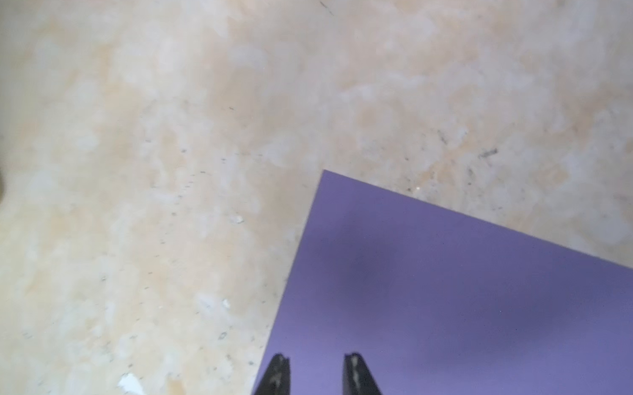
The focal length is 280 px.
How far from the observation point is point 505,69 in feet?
0.447

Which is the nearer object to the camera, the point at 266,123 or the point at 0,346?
the point at 266,123

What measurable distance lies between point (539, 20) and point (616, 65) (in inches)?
1.40

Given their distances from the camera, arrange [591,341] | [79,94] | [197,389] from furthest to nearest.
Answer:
[79,94], [197,389], [591,341]

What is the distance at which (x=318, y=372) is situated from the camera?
0.456 ft

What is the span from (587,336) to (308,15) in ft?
0.636

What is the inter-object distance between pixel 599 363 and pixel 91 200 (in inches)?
11.20

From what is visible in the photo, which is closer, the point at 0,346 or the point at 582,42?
the point at 582,42

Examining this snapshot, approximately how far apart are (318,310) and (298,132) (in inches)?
3.52

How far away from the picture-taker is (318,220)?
149 mm

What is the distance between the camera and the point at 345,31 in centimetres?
15.9

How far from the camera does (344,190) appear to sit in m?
0.148

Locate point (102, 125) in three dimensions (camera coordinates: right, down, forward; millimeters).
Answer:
(-151, -47, 197)

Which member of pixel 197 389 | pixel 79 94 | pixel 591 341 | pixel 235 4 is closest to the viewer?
pixel 591 341

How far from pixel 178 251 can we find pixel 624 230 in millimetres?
214

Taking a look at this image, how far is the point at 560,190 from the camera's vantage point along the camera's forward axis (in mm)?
124

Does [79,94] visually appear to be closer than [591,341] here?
No

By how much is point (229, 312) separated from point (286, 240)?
51 millimetres

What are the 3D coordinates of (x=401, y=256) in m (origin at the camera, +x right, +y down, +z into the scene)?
(0.040, 0.027, 0.137)

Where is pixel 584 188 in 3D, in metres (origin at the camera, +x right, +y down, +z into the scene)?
(0.112, -0.003, 0.122)

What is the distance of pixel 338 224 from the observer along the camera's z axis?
146 mm

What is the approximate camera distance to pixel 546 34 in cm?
13.4

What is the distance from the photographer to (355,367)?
0.270 feet
